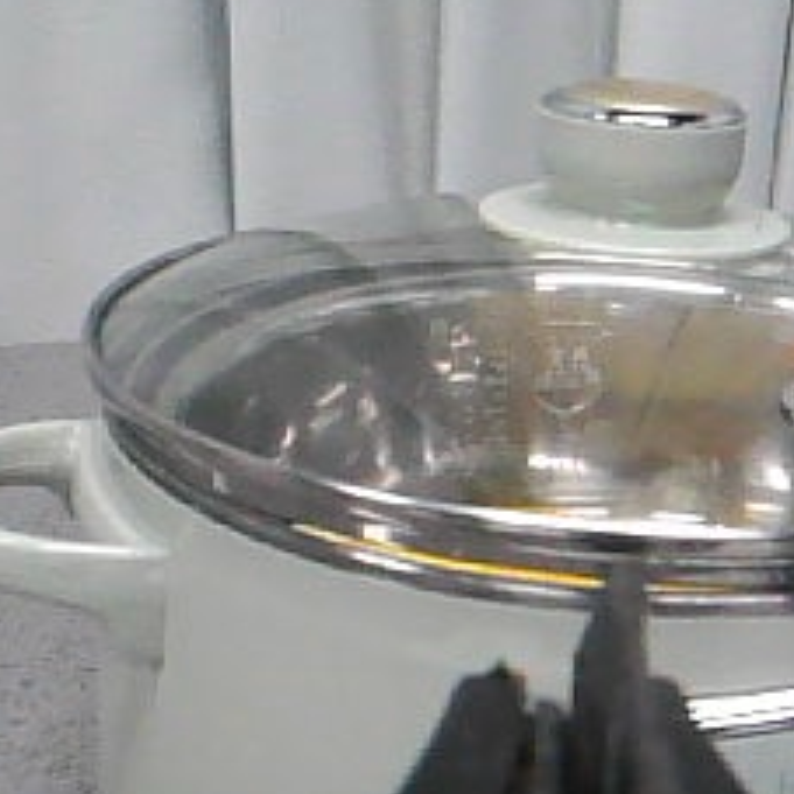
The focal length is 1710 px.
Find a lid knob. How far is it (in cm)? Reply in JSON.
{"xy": [641, 152], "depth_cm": 36.0}
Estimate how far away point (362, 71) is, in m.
0.801
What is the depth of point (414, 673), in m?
0.299
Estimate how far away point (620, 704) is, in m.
0.116
